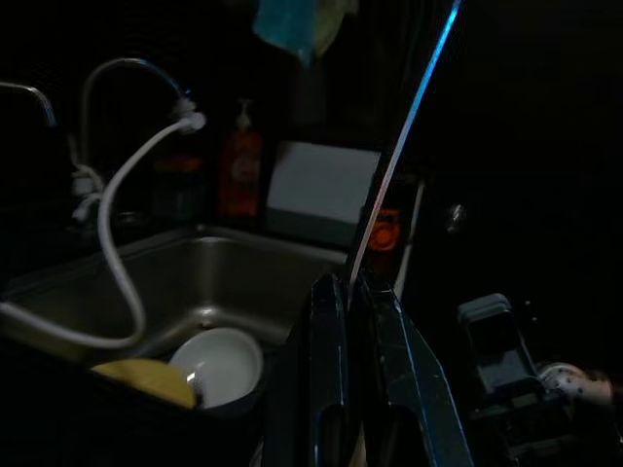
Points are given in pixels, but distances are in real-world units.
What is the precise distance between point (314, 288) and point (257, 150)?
0.832m

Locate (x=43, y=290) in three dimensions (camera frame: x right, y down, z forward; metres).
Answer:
(-0.357, 0.079, 0.517)

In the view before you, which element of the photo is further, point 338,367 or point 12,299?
point 12,299

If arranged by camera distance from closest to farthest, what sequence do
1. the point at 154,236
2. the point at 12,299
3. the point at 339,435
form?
1. the point at 339,435
2. the point at 12,299
3. the point at 154,236

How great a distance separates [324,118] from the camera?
87.1cm

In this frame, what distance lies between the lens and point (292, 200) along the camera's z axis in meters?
0.971

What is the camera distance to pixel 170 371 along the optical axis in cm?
59.6

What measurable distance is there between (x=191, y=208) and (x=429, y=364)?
0.825 metres

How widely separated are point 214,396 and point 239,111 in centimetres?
58.4

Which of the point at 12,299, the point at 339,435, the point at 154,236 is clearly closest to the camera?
the point at 339,435

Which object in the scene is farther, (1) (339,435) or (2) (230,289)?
(2) (230,289)

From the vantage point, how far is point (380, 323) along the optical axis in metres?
0.078

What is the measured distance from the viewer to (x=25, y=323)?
475mm

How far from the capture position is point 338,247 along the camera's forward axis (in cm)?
79.7

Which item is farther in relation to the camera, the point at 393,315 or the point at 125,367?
the point at 125,367

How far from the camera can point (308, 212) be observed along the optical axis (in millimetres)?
967

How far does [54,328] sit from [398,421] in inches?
20.92

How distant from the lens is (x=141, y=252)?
679 mm

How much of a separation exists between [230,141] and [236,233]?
20.0 cm

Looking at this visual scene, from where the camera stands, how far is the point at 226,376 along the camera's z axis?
0.656 m

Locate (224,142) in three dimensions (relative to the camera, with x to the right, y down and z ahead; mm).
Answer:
(-195, -192, 859)

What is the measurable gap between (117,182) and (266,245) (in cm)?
35.5

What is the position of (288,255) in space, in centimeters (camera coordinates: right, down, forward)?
(-5.1, 4.9, 78.7)
